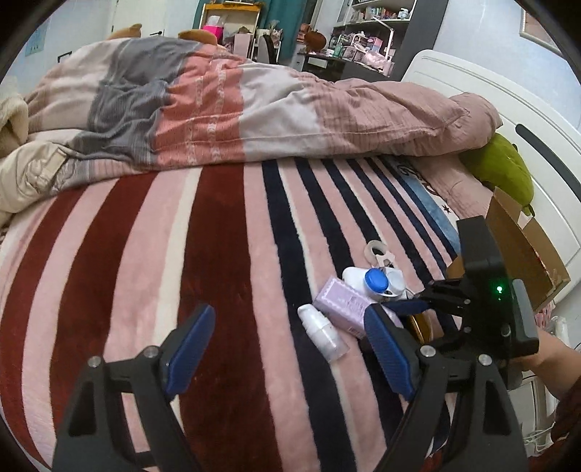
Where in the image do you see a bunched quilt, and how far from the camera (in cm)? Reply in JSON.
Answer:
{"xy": [218, 109], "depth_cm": 32.4}

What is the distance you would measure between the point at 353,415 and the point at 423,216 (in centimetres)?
40.9

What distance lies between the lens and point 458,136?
44.5cm

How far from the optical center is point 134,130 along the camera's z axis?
274 mm

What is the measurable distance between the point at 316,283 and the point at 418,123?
47.6 centimetres

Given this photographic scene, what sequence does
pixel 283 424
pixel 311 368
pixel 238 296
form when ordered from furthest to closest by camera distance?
pixel 238 296, pixel 311 368, pixel 283 424

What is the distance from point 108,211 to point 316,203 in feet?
1.042

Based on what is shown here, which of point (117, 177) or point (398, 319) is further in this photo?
point (117, 177)

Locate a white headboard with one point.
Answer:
(472,87)

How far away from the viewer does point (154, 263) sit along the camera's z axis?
0.681 ft

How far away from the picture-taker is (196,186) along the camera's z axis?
1.014 ft

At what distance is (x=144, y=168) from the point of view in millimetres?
302

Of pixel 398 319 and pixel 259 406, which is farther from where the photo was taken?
pixel 398 319

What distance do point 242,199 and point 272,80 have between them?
0.280m

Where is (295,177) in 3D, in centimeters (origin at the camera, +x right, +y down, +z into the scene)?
(1.0, -12.3, 38.9)

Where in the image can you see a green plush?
(501, 171)

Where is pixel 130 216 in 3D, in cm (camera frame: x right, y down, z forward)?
(-21.0, -3.9, 23.9)

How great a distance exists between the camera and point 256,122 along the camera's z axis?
13.71 inches

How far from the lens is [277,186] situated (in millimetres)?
356

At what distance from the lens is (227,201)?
0.988 feet

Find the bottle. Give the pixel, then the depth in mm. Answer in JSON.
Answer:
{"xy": [323, 338], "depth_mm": 188}

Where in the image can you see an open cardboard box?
(523, 247)
